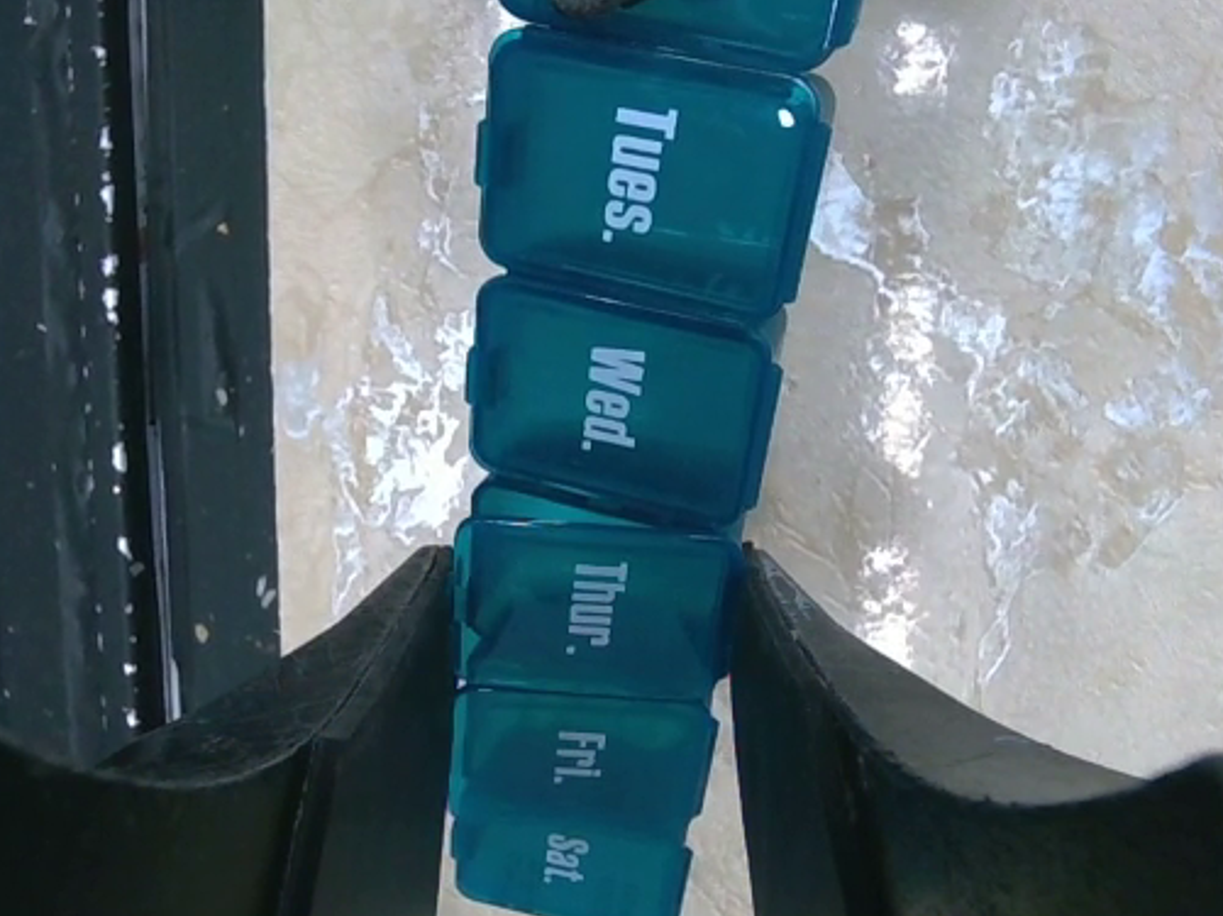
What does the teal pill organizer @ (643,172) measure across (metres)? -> about 0.027 m
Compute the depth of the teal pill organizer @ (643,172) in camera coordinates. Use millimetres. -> about 108 mm
